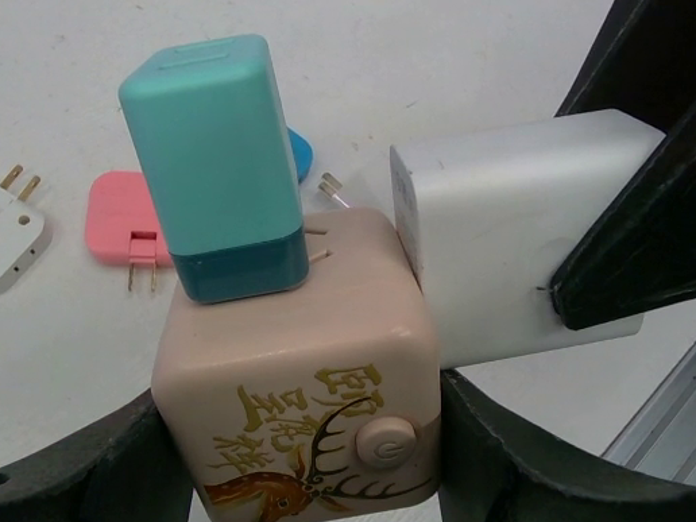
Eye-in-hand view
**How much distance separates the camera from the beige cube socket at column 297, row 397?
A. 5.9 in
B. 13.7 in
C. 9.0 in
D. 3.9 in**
D

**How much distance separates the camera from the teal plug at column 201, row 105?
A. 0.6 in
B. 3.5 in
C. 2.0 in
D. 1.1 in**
B

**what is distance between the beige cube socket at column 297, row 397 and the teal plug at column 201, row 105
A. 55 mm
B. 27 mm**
A

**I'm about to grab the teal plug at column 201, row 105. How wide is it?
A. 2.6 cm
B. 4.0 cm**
A

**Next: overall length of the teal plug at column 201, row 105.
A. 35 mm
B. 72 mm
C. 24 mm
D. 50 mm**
D

